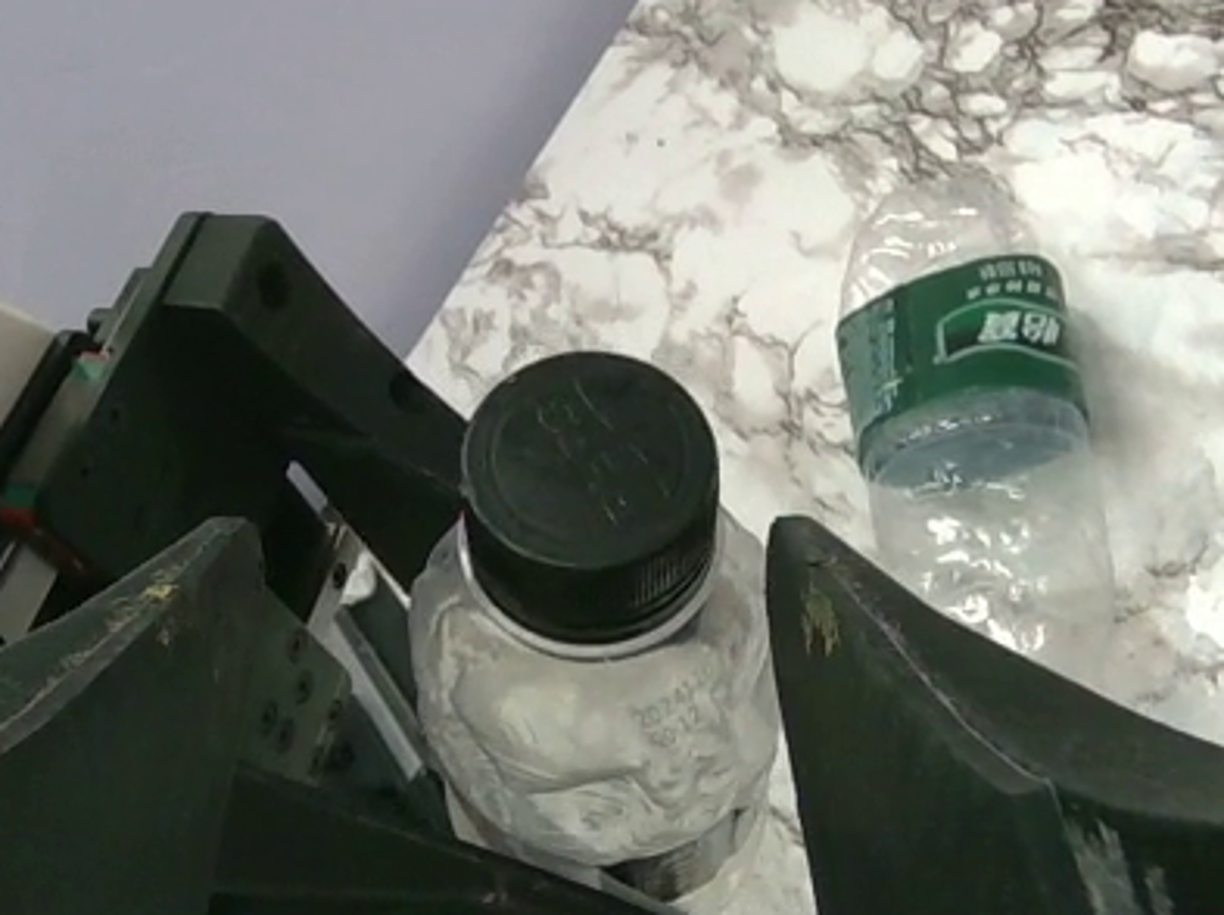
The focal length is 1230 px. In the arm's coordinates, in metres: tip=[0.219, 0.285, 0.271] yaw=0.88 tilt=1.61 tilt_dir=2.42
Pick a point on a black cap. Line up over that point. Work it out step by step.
Black cap: at (590, 459)
Going straight down, the gripper lands at: (509, 551)
Offset right in the image: about 0.017 m
Offset up in the image: about 0.003 m
Image right, in the arm's axes = (cos(yaw), sin(yaw)) = (cos(0.88), sin(0.88)) = (0.637, 0.771)
Image up, in the arm's axes = (-sin(yaw), cos(yaw)) = (-0.771, 0.637)
Move = offset right * image right + offset up * image up = 0.017 * (0.637, 0.771) + 0.003 * (-0.771, 0.637) = (0.009, 0.015) m
New position = tip + move = (0.219, 0.285) + (0.009, 0.015) = (0.228, 0.300) m
Length of the move = sqrt(0.009^2 + 0.015^2) = 0.017 m
Lined up already (within 0.02 m)? 0.017 < 0.02, so yes
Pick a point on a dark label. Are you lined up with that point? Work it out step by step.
Dark label: at (970, 328)
Going straight down, the gripper lands at: (509, 551)
Offset right in the image: about -0.006 m, ignoring height (the point only appears right of the landing spot because of the viewpoint)
Offset up in the image: about 0.186 m
Image right, in the arm's axes = (cos(yaw), sin(yaw)) = (cos(0.88), sin(0.88)) = (0.637, 0.771)
Image up, in the arm's axes = (-sin(yaw), cos(yaw)) = (-0.771, 0.637)
Move = offset right * image right + offset up * image up = -0.006 * (0.637, 0.771) + 0.186 * (-0.771, 0.637) = (-0.147, 0.114) m
New position = tip + move = (0.219, 0.285) + (-0.147, 0.114) = (0.072, 0.399) m
Length of the move = sqrt((-0.147)^2 + 0.114^2) = 0.186 m
Lined up (within 0.02 m)? 0.186 >= 0.02, so no
